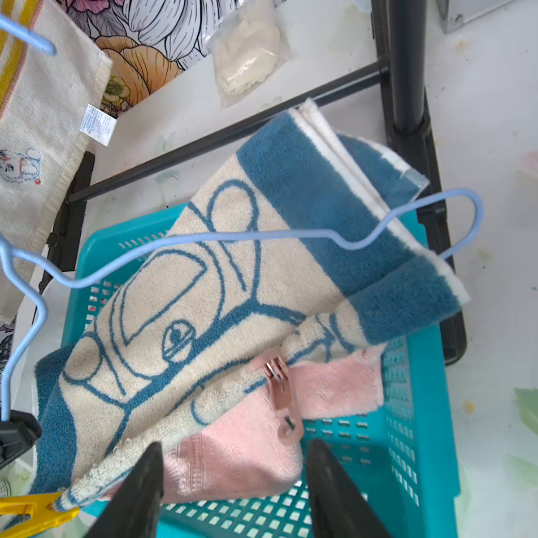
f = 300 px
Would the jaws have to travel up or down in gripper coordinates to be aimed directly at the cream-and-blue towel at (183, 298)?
In the end effector's frame, pointing straight at the cream-and-blue towel at (183, 298) requires the gripper to move down.
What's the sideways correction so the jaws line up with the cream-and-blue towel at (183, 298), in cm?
4.6 centimetres left to line up with the cream-and-blue towel at (183, 298).
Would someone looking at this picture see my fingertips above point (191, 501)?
Yes.
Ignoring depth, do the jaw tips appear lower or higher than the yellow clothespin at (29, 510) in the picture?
In the picture, the jaw tips appear higher than the yellow clothespin at (29, 510).
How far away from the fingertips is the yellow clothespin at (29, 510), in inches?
Distance is 7.5 inches.
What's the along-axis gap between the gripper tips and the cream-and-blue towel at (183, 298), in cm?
Estimated 16.8 centimetres.
